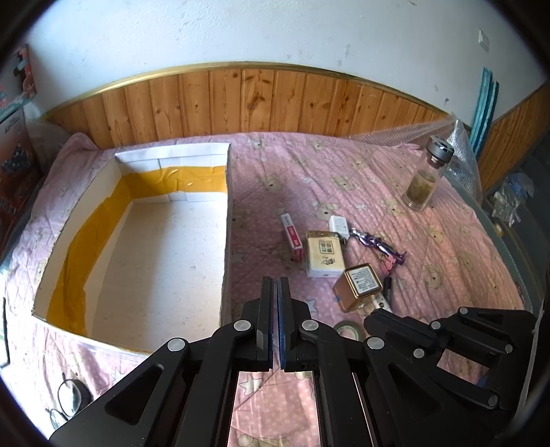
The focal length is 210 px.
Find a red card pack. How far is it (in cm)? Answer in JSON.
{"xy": [292, 239], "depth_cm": 30.4}
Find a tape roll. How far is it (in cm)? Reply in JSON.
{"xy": [349, 328], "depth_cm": 25.0}
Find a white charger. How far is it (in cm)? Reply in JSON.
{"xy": [339, 225], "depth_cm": 35.4}
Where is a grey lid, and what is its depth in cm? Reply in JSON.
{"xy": [440, 149], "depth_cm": 31.9}
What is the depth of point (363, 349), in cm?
6.2
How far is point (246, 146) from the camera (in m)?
0.55
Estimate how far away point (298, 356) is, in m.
0.07
